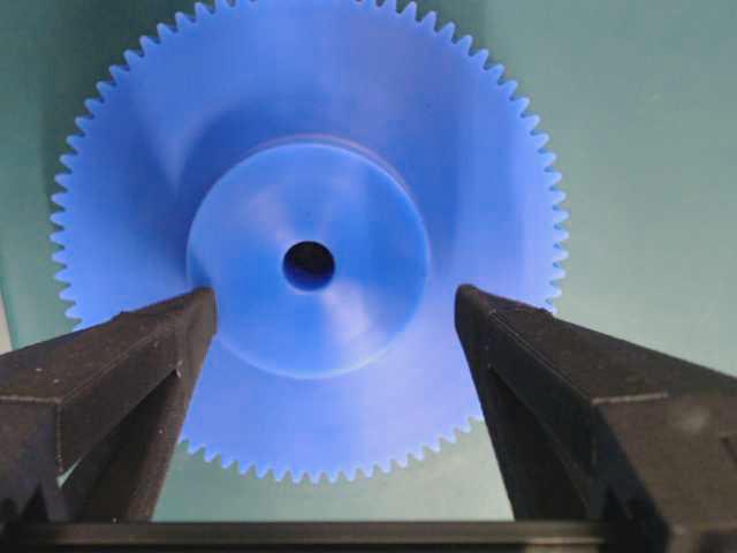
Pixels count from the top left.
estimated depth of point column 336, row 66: 0.165 m
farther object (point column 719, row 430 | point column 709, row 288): Point column 709, row 288
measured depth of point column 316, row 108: 0.167 m
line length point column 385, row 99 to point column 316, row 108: 0.016 m
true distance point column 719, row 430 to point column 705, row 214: 0.115 m
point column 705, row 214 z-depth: 0.189 m
